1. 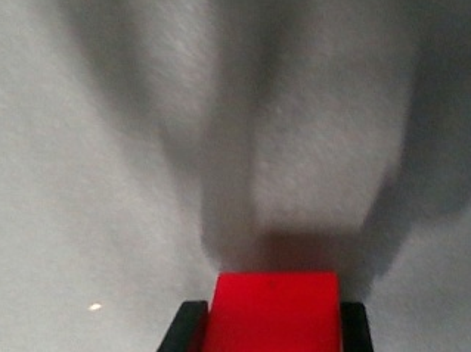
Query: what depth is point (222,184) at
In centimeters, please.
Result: Depth: 15.0 centimeters.
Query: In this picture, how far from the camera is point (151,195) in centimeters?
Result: About 15.5 centimeters.
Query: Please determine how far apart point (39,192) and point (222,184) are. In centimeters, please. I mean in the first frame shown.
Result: Best guess: 5.0 centimeters.
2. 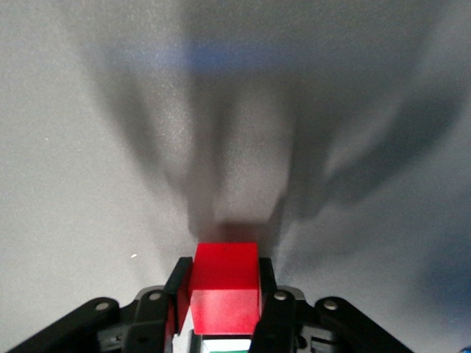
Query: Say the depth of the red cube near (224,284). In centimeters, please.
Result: Approximately 13.5 centimeters.
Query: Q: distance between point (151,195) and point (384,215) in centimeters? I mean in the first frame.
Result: I'd say 6.3 centimeters.
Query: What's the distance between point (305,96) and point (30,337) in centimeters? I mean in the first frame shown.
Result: Around 14.2 centimeters, point to point.
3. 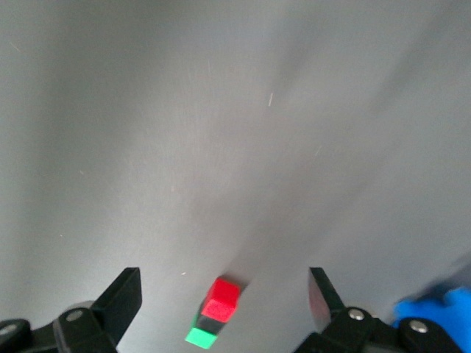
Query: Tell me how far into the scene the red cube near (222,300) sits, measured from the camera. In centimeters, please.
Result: Approximately 35.3 centimeters.
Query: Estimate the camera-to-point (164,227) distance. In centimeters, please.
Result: Estimated at 34.9 centimeters.
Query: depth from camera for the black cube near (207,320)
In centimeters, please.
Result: That's 37.5 centimeters.
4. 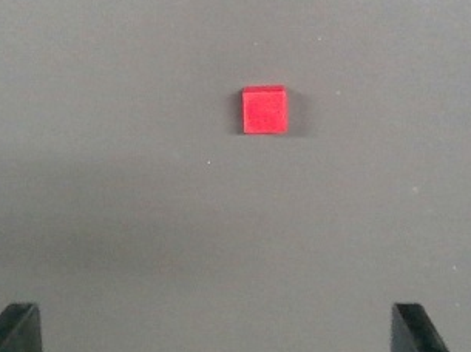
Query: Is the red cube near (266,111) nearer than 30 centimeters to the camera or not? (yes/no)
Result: No.
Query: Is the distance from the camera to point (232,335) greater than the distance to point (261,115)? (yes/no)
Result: Yes.
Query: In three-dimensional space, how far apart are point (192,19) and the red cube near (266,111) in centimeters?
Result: roughly 10.7 centimeters
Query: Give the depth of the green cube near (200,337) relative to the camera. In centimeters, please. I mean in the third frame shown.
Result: 39.3 centimeters or so.
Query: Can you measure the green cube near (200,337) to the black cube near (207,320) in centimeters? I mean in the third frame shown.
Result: Somewhere around 4.0 centimeters.
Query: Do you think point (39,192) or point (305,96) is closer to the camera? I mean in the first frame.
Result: Point (305,96) is nearer the lens.
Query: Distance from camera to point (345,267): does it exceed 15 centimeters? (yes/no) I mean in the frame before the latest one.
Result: Yes.
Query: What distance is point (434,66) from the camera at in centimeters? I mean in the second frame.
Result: Depth: 10.2 centimeters.
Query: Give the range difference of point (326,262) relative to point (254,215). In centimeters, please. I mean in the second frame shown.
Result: Roughly 2.9 centimeters farther from the camera.
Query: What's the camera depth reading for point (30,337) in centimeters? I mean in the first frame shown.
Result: 21.2 centimeters.
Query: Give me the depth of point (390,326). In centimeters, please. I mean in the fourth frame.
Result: Approximately 58.4 centimeters.
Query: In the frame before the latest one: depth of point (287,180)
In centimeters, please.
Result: Roughly 29.8 centimeters from the viewpoint.
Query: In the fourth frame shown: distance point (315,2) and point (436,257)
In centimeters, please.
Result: Roughly 26.1 centimeters.
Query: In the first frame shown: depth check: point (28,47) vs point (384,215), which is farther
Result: Point (384,215) lies farther out.
